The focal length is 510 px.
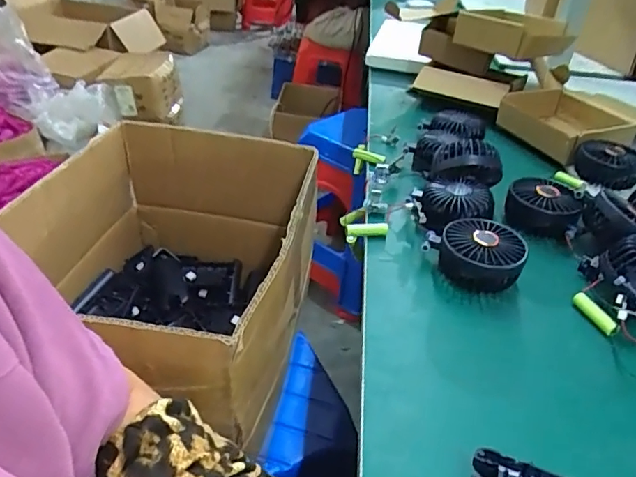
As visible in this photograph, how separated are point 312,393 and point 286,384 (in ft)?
0.13

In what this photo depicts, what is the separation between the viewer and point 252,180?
66.8cm

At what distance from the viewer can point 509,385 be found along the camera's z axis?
0.43m

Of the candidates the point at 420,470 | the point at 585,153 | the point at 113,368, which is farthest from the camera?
the point at 585,153

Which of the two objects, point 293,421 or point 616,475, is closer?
point 616,475

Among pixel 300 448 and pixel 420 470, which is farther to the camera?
pixel 300 448

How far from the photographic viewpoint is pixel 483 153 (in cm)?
62.0

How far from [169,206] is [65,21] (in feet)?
6.59

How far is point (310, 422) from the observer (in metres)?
0.65

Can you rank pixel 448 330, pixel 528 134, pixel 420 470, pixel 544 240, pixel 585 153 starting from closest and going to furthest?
pixel 420 470 → pixel 448 330 → pixel 544 240 → pixel 585 153 → pixel 528 134

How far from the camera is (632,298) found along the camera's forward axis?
19.04 inches

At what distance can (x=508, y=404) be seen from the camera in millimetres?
414

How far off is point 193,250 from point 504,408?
0.49 meters

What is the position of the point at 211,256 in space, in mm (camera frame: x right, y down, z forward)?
(-156, 26, 748)

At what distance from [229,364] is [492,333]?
0.25m

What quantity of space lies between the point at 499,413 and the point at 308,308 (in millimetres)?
1111

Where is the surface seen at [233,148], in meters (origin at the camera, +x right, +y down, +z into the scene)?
(-0.106, -0.114, 0.644)

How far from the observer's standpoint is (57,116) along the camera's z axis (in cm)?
177.6

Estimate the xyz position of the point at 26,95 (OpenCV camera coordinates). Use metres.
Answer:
(-0.994, -0.489, 1.742)

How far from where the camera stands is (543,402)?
42.0 centimetres

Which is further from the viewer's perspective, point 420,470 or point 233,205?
point 233,205

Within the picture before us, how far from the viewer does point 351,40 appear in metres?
2.18

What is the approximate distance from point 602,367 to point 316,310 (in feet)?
3.50
